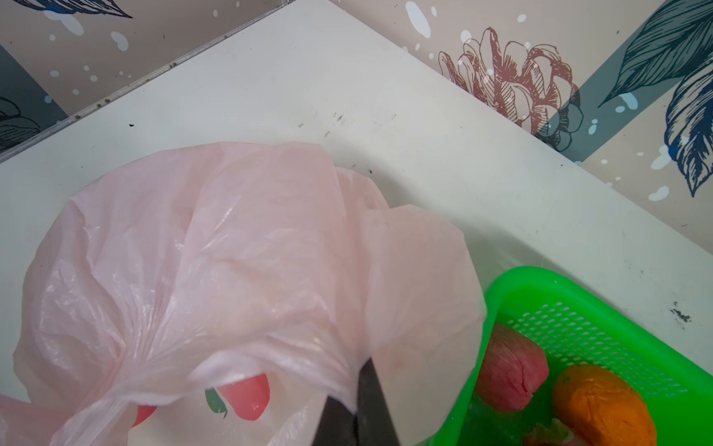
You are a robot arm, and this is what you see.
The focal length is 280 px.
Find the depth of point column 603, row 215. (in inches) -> 17.4in
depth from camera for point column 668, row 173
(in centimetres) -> 42.6cm
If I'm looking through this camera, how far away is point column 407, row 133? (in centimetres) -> 43.8cm
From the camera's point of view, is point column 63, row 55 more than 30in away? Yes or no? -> no
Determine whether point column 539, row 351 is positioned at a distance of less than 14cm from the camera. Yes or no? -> no
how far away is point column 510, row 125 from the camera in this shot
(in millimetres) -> 487mm
